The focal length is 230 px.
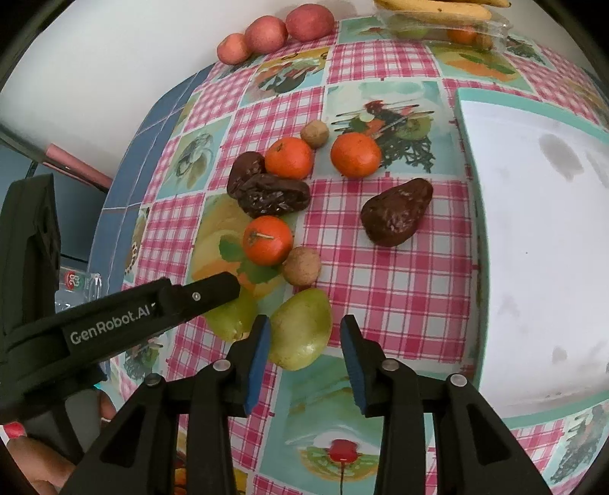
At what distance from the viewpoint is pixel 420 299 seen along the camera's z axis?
132 millimetres

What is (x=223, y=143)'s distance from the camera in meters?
0.245

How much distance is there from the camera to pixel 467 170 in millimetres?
132

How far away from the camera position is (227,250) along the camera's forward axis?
202 millimetres

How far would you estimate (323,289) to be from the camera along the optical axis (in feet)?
0.523

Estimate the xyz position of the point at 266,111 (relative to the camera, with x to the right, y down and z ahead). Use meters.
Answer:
(-0.043, -0.175, 0.229)

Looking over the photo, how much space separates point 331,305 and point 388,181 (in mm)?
99

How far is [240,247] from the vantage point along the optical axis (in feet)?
0.646

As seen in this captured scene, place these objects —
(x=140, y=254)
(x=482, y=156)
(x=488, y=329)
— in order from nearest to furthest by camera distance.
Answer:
(x=488, y=329)
(x=482, y=156)
(x=140, y=254)

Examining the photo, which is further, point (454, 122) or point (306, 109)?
point (306, 109)

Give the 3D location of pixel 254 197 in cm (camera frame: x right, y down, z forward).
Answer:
(-3.6, -4.6, 16.2)

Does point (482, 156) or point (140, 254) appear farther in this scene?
point (140, 254)

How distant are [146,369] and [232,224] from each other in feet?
0.653

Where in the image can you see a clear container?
(77, 284)

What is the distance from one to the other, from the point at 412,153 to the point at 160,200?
1.024ft

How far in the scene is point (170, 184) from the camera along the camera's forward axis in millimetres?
276

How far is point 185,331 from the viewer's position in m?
0.203

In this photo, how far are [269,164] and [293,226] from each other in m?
0.053
